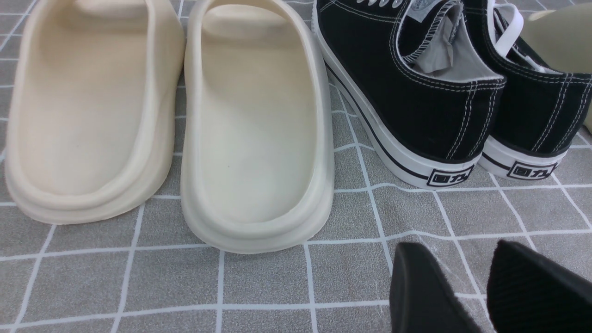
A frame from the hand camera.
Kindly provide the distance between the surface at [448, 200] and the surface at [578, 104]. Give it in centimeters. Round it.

9 cm

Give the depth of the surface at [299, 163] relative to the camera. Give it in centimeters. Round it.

26 cm

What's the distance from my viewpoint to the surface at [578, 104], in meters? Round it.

0.24 m

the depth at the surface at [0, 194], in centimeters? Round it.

24 cm

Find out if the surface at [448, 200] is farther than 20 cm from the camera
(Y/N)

Y

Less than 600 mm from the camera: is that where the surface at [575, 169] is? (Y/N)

Y

